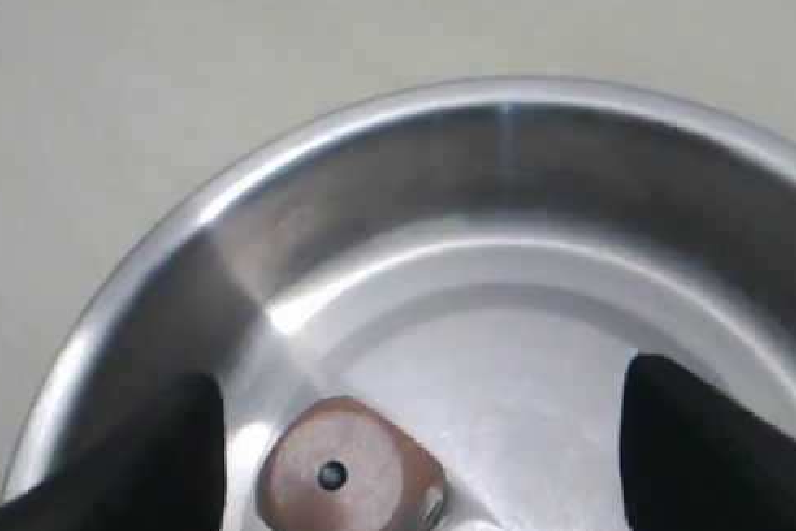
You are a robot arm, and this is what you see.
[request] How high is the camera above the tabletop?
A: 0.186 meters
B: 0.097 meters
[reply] A
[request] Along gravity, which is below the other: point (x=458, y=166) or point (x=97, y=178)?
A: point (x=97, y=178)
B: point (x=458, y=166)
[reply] A
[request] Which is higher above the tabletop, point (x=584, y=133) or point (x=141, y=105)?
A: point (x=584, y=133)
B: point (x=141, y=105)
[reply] A
